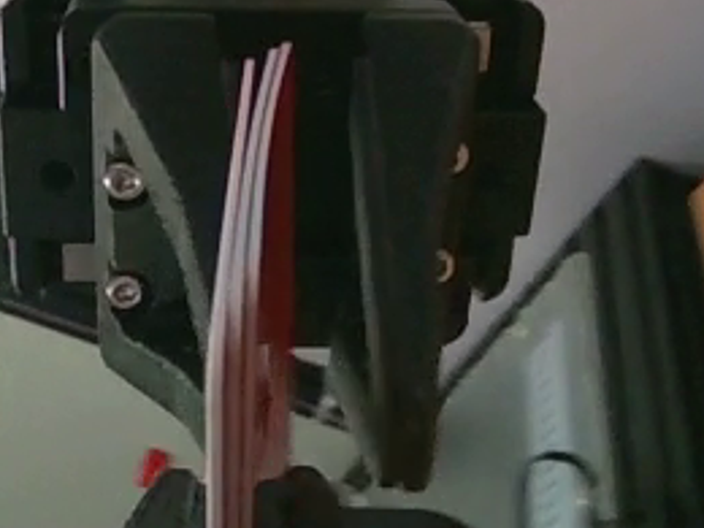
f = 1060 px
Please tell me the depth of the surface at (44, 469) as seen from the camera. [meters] 1.082 metres
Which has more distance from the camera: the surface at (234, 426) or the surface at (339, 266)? the surface at (339, 266)
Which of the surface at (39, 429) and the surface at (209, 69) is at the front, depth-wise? the surface at (209, 69)
